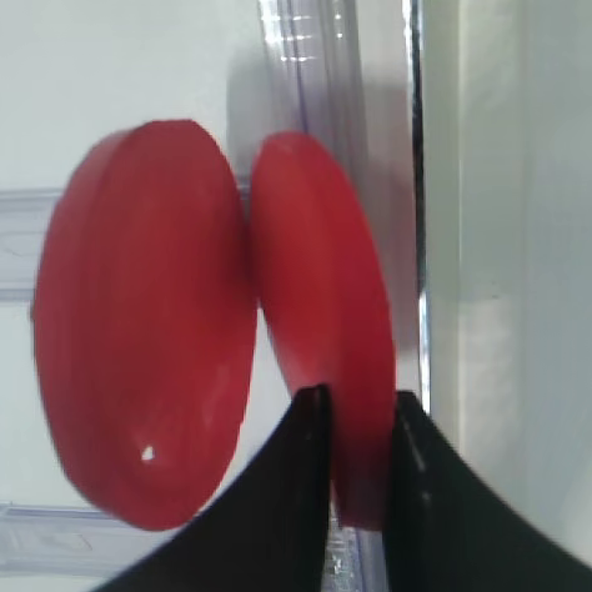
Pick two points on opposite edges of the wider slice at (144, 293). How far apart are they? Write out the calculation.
Actual size ≈ 7.1 cm
Opposite edges: (144, 125), (144, 527)
Size in the image = 527 − 125 = 402 px
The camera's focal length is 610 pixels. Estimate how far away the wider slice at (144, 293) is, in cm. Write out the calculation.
Depth = focal length × actual size / size in the image = 610 × 7.1 / 402 = 10.8 cm
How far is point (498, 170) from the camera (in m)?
0.153
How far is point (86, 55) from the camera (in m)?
0.153
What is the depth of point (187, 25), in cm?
14.6
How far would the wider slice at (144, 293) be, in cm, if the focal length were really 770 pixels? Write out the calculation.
Depth = focal length × actual size / size in the image = 770 × 7.1 / 402 = 13.6 cm
